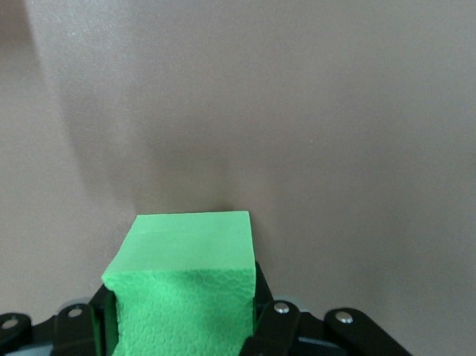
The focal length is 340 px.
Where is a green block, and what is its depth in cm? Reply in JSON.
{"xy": [179, 276], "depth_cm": 12.8}
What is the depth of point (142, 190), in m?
0.177
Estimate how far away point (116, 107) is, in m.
0.168
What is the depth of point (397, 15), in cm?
16.6
